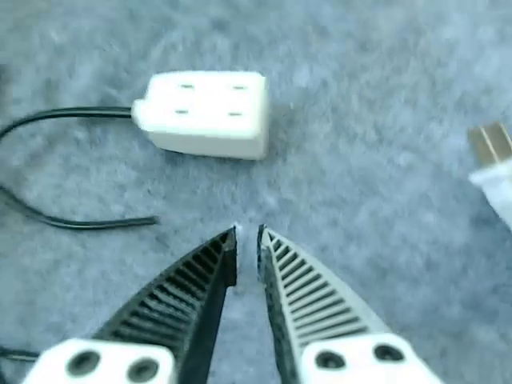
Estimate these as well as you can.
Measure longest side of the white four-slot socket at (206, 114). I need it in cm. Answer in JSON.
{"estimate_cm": 6}
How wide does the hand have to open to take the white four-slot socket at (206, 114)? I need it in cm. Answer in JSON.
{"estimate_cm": 3}
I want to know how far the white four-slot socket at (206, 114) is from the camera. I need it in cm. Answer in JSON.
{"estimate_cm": 14}
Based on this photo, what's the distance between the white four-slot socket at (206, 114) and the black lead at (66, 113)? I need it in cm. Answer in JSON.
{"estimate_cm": 8}
